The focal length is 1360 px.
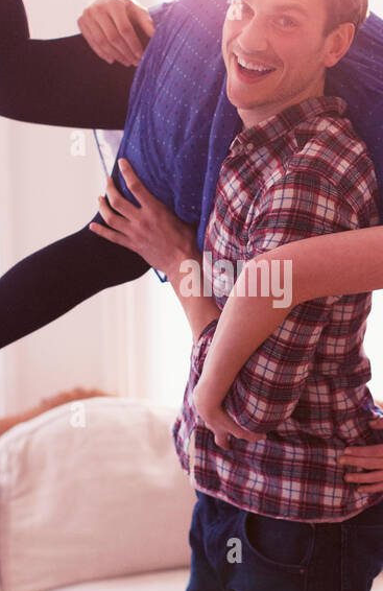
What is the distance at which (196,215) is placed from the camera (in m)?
1.95

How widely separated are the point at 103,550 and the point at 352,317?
2020mm

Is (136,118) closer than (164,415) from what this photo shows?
Yes

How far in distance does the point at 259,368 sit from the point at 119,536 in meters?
2.06

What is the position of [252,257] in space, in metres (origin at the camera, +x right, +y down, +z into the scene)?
(0.08, -0.05, 1.71)

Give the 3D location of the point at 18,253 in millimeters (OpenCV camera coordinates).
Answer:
(-503, -122, 3980)

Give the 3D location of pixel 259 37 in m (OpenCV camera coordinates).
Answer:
(0.08, -0.32, 1.68)

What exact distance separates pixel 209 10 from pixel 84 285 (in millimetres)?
436

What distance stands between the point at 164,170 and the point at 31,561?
1.99 metres

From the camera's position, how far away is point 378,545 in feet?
6.44

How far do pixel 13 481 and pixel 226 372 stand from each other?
6.86ft

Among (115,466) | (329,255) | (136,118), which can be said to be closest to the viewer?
(329,255)

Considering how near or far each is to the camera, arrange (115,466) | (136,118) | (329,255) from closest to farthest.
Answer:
1. (329,255)
2. (136,118)
3. (115,466)

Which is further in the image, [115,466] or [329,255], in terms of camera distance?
[115,466]

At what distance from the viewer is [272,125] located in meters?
1.77

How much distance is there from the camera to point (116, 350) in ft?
13.4

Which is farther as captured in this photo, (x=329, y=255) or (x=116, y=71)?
(x=116, y=71)

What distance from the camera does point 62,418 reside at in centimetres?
382

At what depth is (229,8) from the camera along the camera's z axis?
1.77 metres

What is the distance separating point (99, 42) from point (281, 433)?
0.63 meters

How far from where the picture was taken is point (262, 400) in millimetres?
1763

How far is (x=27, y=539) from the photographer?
366 cm

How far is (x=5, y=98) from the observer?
6.59ft
